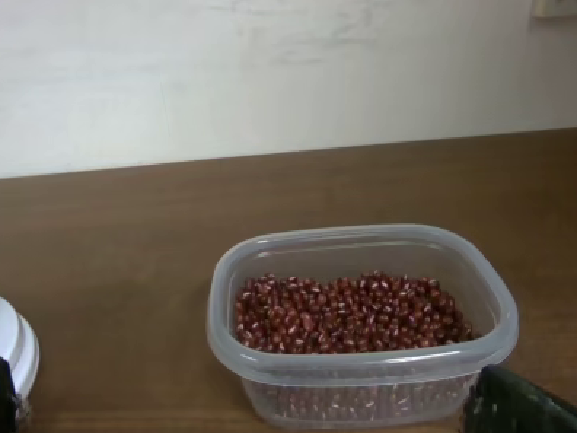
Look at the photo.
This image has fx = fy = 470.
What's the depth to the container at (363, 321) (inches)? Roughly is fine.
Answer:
11 in.
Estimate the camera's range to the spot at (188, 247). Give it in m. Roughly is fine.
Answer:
0.45 m.
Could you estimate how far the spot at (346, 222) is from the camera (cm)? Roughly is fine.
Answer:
47 cm.
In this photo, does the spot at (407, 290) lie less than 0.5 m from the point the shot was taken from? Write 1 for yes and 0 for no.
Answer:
1
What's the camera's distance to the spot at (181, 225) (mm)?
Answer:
483 mm.
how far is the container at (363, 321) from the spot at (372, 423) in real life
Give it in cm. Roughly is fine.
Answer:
6 cm.
